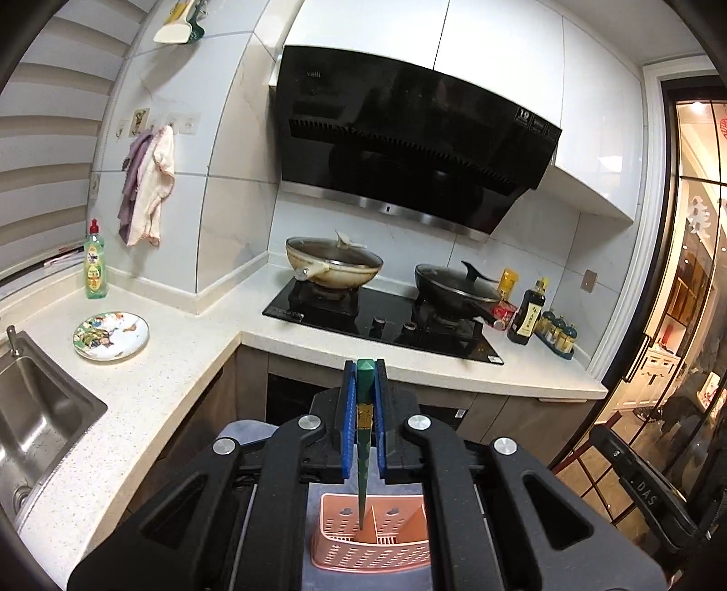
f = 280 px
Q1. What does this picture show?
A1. It shows a kitchen seen from behind a black two-jawed gripper, with pans on a stove and a pale counter running around the corner.

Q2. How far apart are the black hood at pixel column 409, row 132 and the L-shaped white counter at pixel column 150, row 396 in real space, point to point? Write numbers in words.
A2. nine hundred fourteen millimetres

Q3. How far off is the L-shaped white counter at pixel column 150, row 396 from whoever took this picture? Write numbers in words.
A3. three hundred fifty-seven millimetres

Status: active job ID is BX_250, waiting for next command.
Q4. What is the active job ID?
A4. BX_250

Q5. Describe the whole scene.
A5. A kitchen has a pale counter with a metal sink on the left and a black stove holding two covered pans under a dark range hood. A decorated plate and a bottle of green liquid sit on the counter, and towels hang on the wall. In front, a black gripper holds a slim green object above a pink plastic basket.

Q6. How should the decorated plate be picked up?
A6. Gently, by its rim, keeping it level.

